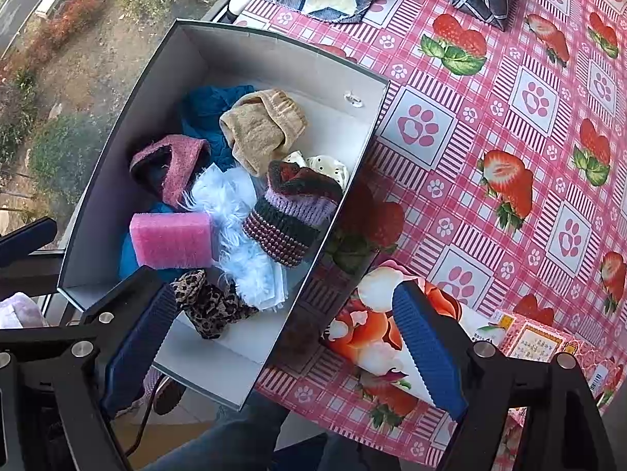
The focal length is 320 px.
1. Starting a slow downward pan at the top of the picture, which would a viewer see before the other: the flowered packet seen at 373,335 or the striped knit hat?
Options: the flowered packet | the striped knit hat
the striped knit hat
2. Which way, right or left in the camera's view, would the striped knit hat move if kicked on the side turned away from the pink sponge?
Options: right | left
left
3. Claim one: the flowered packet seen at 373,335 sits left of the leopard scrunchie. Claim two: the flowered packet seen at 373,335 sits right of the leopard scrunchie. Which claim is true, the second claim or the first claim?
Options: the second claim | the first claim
the second claim
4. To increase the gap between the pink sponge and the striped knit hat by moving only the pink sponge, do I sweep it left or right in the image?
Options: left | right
left
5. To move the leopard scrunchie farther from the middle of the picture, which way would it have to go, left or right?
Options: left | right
left
